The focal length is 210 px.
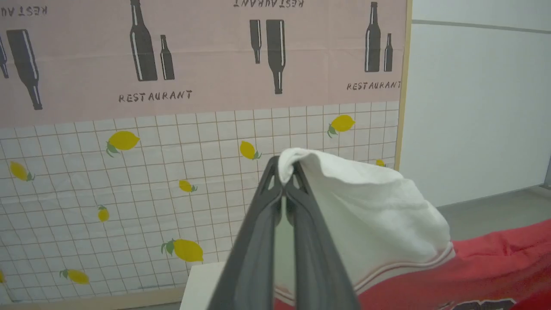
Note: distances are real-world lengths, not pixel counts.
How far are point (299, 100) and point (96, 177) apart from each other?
53.6 cm

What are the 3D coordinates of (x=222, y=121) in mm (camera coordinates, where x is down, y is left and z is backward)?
(-66, 126, -520)

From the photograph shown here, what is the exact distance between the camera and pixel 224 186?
56.2cm

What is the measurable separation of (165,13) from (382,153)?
64.6 cm

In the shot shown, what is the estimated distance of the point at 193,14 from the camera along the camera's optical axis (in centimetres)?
45.4

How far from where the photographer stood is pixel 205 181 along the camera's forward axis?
0.551m

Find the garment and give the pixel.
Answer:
[473, 267]

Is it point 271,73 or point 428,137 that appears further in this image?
point 428,137

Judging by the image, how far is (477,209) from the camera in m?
0.962

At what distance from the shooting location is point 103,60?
0.449m

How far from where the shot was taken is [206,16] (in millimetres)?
459

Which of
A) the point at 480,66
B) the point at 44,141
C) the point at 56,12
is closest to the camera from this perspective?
the point at 56,12

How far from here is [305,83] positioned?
0.529 meters

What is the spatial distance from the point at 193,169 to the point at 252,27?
0.370 meters

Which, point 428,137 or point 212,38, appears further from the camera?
point 428,137

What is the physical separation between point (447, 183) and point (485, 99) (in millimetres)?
374

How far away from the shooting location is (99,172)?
0.504m

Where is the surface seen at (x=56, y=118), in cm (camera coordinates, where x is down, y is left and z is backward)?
(-6.6, 49.3, -46.1)
